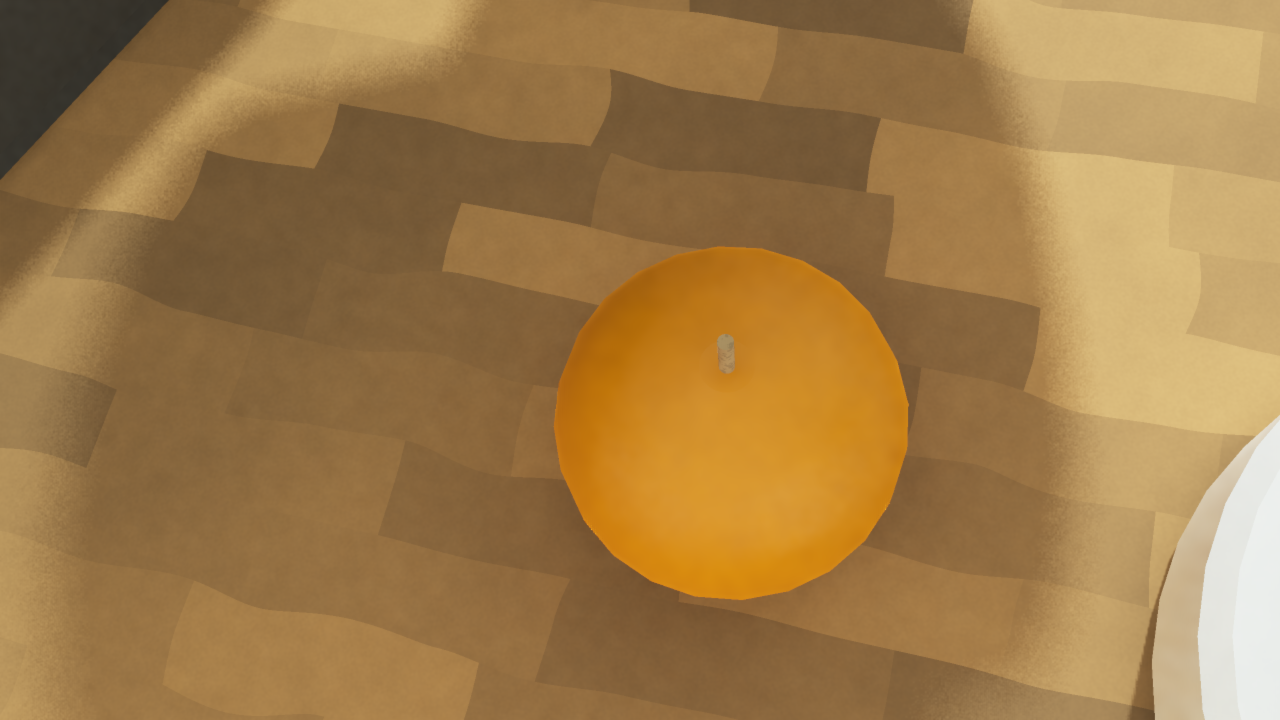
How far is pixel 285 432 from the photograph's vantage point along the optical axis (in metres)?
0.275

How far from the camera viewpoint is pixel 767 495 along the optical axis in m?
0.212

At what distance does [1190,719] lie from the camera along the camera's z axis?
0.721 ft

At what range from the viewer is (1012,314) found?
0.890ft

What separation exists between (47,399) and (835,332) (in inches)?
6.42

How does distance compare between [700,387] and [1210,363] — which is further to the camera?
[1210,363]

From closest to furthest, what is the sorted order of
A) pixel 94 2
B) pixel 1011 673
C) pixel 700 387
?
1. pixel 700 387
2. pixel 1011 673
3. pixel 94 2

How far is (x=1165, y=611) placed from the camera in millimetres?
240

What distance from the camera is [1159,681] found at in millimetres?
237

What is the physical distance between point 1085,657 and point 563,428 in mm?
102

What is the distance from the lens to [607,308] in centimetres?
22.9

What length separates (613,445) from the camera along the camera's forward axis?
0.217m

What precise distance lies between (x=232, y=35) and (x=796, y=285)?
0.511ft

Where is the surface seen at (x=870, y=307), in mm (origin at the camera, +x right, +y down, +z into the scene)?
(45, -10, 274)

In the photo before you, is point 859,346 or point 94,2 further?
point 94,2

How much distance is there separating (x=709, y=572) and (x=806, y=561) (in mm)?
16

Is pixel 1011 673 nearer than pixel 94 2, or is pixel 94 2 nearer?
pixel 1011 673

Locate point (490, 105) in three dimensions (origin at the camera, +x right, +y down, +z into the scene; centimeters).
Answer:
(-3.2, -5.4, 29.7)

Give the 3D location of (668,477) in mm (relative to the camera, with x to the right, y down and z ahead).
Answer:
(4, 18, 213)

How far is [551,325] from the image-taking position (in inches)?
10.95

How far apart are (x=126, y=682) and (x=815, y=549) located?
0.437 ft

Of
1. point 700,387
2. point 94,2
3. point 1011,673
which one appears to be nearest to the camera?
point 700,387
